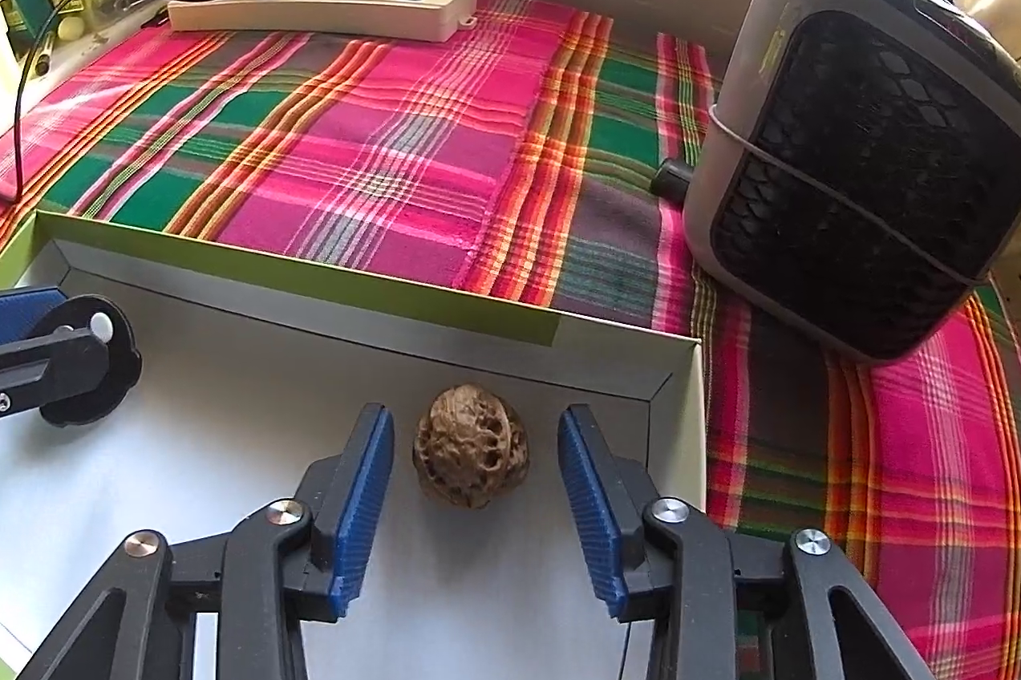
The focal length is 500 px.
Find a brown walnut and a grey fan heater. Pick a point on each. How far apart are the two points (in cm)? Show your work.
Brown walnut: at (472, 446), depth ≈ 10.8 cm
Grey fan heater: at (869, 157), depth ≈ 10.4 cm
Difference in the image plane ≈ 13.5 cm
Depth difference = 10.8 − 10.4 = 0.4 cm
Total distance = √(difference in the image plane² + depth difference²) = √(13.5² + 0.4²) = 13.5 cm
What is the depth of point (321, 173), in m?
0.202
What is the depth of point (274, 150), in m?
0.211
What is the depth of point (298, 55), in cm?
27.5
